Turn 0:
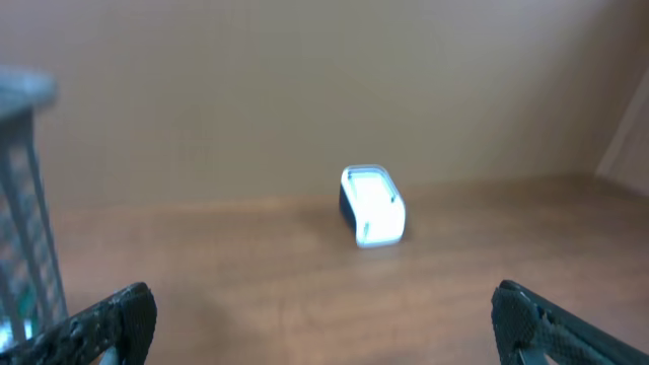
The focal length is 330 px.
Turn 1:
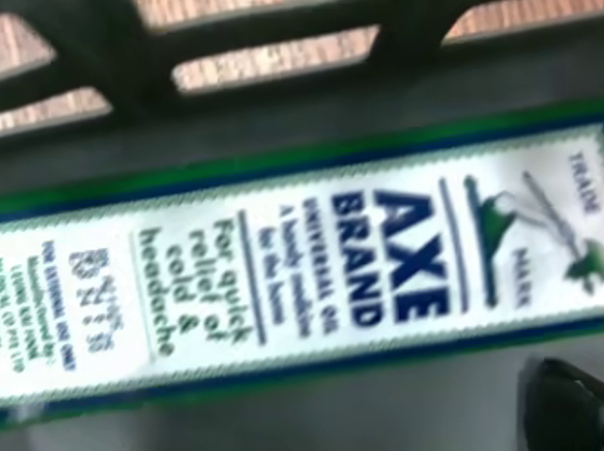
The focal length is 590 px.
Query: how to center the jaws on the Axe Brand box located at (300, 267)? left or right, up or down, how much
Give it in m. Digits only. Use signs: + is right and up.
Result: (+0.010, +0.030)
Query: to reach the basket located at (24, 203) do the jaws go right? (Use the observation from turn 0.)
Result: no
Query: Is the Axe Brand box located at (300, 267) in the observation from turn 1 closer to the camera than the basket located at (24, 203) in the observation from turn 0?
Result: yes
